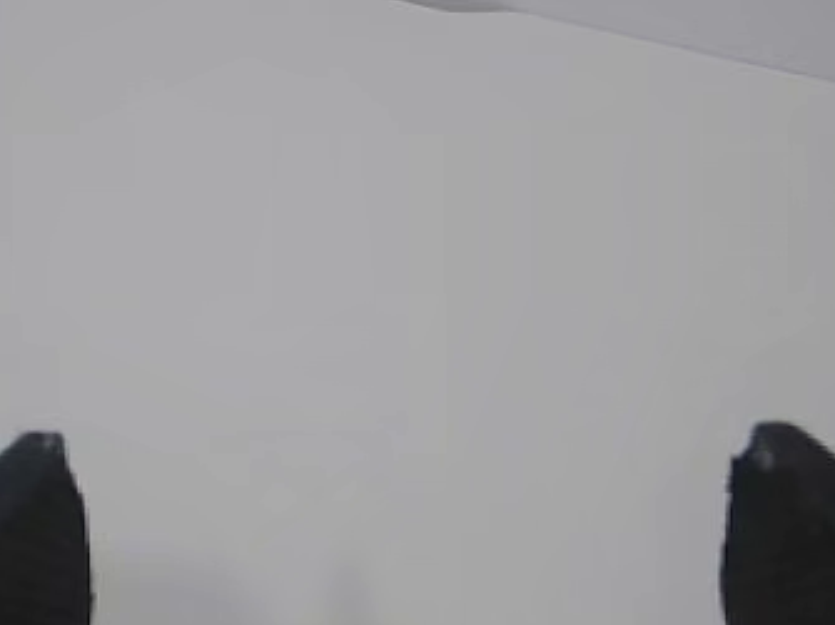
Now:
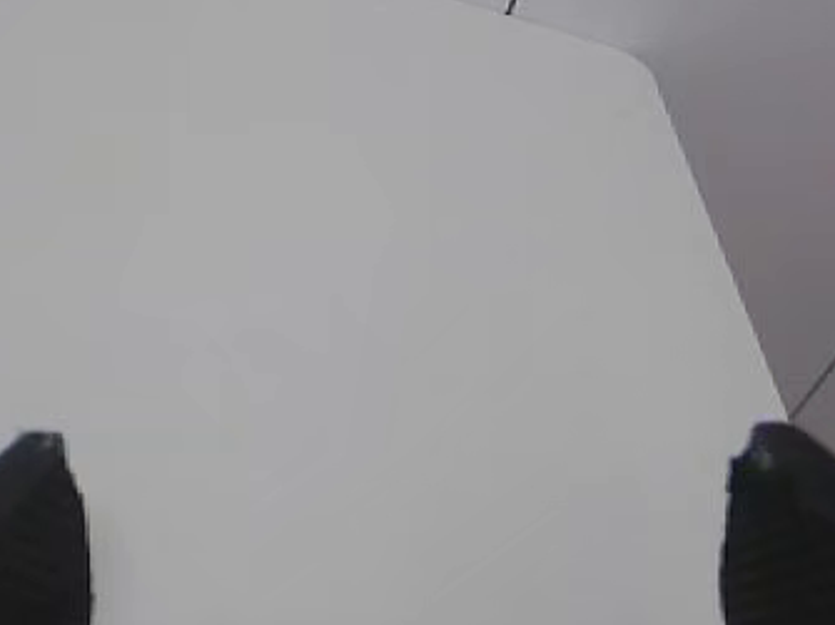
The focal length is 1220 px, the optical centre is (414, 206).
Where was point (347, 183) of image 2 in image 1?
[786, 290]
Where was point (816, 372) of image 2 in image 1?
out of view
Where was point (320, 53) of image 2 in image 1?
[747, 158]
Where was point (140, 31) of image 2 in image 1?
[570, 143]
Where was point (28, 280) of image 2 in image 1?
[484, 386]
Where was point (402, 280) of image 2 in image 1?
out of view
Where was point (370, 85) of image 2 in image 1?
[801, 189]
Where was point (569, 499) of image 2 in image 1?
out of view
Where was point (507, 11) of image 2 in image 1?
out of view
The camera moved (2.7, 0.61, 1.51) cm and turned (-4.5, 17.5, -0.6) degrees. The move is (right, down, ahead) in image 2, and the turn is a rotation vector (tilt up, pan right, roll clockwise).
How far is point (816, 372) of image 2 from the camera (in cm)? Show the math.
Match in image 1: out of view, so can't triangulate
Depth ≈ 104.5 cm
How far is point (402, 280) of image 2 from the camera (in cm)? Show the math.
Match in image 1: out of view, so can't triangulate
Depth ≈ 58.3 cm
